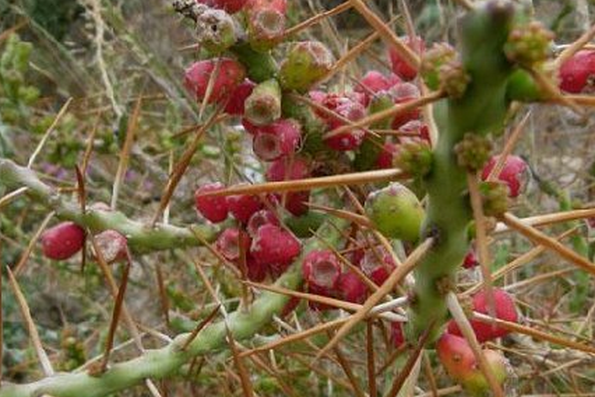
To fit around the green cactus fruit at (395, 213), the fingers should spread 0.015 metres.
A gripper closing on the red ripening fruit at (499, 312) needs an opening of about 0.014 metres.
